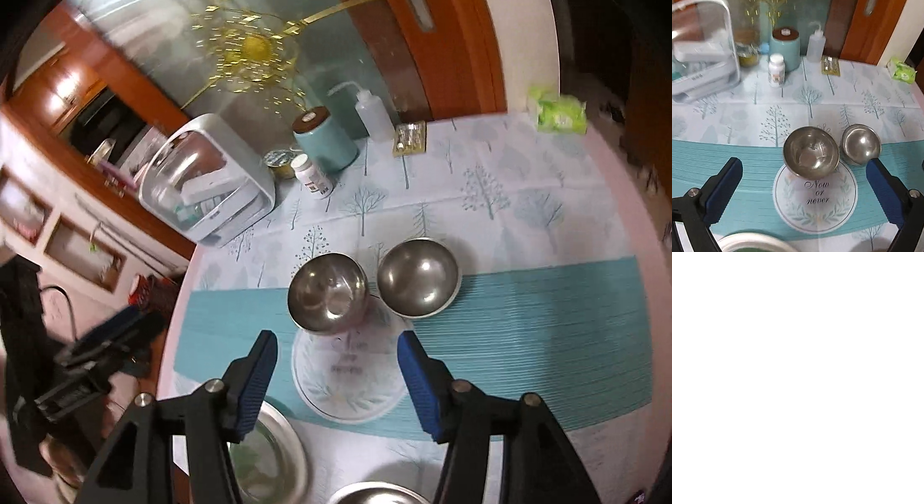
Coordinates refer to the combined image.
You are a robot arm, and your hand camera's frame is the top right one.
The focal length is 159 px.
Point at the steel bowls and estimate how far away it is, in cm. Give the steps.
Position in the image: (811, 153)
Edges: (786, 139), (836, 166)
Size in the image = √((836 − 786)² + (166 − 139)²) = 57 px
True size ≈ 12.0 cm
Depth = focal length × true size ÷ size in the image = 159 × 12.0 ÷ 57 = 33.5 cm
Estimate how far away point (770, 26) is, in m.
0.530
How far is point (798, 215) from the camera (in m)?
0.300
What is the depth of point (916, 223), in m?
0.046
